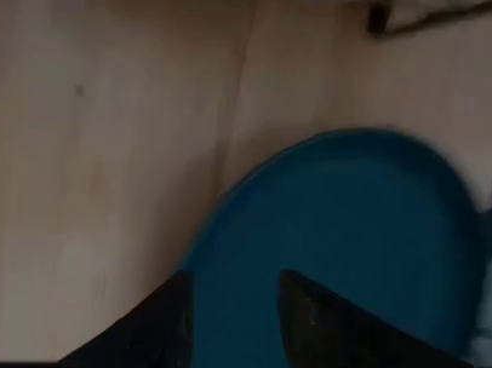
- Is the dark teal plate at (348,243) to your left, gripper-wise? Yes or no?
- no
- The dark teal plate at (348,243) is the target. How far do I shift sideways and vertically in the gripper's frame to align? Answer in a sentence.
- Aligning the claw with the dark teal plate at (348,243) in the end effector's frame takes 6.9 cm to the right and 3.0 cm down.
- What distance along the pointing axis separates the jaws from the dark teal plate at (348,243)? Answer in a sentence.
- Counting only the direction the gripper points, the dark teal plate at (348,243) is ahead of the jaw tips by 10.4 cm.
